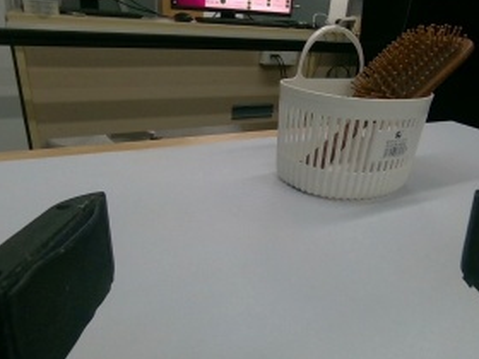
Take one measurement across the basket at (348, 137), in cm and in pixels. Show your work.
Actual size ≈ 14.2 cm
Edges: (280, 96), (419, 139)
Size in the image = √((419 − 280)² + (139 − 96)²) = 145 px
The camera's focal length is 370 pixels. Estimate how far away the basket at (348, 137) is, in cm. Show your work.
Depth = focal length × actual size ÷ size in the image = 370 × 14.2 ÷ 145 = 36.2 cm
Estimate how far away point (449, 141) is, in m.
0.59
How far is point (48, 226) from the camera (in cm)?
7.1
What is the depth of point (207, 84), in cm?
157.6
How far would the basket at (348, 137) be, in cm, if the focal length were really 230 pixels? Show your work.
Depth = focal length × actual size ÷ size in the image = 230 × 14.2 ÷ 145 = 22.5 cm
